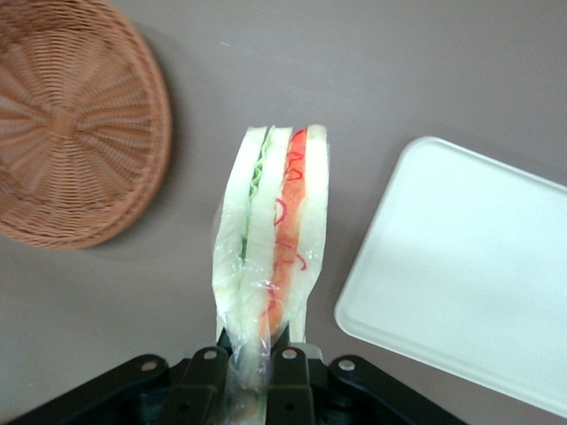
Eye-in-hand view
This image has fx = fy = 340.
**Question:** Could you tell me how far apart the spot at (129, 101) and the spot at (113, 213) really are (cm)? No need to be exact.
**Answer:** 13 cm.

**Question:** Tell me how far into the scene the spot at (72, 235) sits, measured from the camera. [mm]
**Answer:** 405 mm.

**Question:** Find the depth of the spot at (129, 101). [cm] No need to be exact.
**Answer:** 40 cm.

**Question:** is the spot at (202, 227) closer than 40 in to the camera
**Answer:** Yes.

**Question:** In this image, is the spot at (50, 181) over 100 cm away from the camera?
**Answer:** No.

